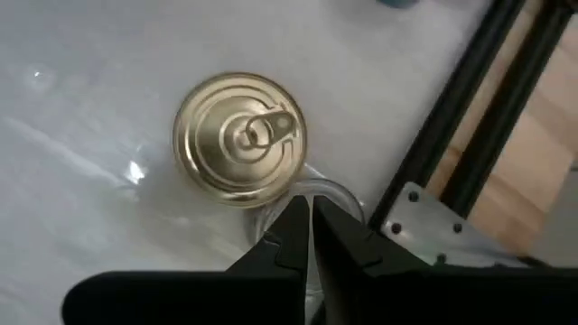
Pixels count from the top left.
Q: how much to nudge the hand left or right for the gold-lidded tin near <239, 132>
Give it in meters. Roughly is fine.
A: Left: 0.05 m.
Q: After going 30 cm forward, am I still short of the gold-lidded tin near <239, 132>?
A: No.
